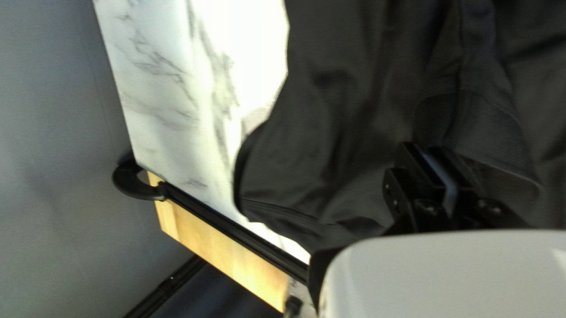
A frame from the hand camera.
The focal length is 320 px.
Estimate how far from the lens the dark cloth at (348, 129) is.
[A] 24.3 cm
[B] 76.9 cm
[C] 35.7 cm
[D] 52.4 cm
[A]
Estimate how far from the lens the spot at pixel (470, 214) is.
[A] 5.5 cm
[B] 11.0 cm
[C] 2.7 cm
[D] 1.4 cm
[B]
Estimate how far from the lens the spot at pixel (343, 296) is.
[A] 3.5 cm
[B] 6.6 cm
[B]
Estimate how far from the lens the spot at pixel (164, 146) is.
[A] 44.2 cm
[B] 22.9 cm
[A]
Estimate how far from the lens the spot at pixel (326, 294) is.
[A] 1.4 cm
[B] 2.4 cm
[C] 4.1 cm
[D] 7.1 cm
[D]
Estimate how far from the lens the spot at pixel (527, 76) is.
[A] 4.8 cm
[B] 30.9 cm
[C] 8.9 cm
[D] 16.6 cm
[D]
